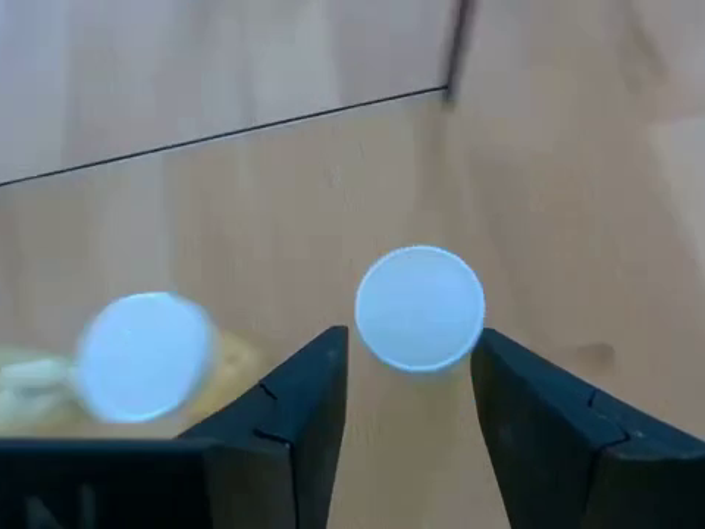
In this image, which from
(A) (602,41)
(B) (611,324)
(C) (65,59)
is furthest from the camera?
(C) (65,59)

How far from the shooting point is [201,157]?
0.230 metres

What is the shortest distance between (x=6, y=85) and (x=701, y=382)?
0.368 metres

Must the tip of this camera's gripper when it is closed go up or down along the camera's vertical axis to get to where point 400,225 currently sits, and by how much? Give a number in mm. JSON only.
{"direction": "up", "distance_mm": 37}

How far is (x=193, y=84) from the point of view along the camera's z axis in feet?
0.827

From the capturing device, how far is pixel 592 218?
0.212 m

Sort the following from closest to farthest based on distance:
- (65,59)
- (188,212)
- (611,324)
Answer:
1. (611,324)
2. (188,212)
3. (65,59)

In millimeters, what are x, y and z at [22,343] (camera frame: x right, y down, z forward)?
(-147, 35, 215)

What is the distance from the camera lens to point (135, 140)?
0.799 ft

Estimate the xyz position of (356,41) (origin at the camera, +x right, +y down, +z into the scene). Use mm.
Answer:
(2, -118, 252)

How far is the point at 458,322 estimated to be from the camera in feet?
0.311

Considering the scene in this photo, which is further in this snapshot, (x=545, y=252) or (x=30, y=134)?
(x=30, y=134)

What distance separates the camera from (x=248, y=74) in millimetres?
251

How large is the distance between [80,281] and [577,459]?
218 mm

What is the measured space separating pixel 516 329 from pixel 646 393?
5.7cm

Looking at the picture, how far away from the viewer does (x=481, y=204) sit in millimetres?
218

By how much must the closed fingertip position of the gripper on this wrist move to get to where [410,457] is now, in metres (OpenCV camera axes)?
(0.007, 0.050, 0.062)

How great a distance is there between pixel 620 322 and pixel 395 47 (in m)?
0.174

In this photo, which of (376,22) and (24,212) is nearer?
(24,212)

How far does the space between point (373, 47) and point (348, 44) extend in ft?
0.044

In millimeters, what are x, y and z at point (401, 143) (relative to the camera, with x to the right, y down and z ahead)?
(24, -58, 228)

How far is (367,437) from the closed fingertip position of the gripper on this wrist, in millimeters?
79

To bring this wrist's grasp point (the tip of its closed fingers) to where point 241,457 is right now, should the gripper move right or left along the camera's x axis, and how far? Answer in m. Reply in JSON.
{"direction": "left", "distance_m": 0.024}

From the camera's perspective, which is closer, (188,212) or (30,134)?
(188,212)

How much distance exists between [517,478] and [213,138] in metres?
0.207

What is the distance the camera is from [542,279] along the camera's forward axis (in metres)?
0.205

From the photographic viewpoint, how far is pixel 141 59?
0.854ft
